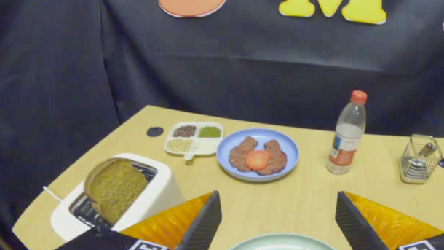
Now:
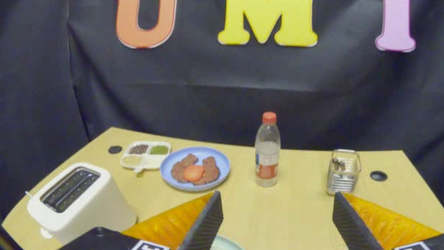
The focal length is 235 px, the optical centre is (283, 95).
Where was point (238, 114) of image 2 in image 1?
[296, 92]
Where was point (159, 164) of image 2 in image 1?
[213, 149]
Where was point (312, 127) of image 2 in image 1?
[373, 111]
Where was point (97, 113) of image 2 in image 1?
[130, 89]
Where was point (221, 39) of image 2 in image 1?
[283, 10]
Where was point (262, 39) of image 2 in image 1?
[328, 13]
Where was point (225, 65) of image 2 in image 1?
[285, 39]
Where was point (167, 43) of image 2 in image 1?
[219, 12]
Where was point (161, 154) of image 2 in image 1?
[213, 137]
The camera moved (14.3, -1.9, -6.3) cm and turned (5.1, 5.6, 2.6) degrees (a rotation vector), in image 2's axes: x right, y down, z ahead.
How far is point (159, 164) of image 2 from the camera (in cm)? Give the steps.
Same point in image 1: (213, 149)
Lens distortion: too large to triangulate
Estimated depth ~ 60.3 cm
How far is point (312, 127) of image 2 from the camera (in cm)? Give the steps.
Same point in image 1: (373, 111)
Lens distortion: too large to triangulate
Estimated depth ~ 91.1 cm
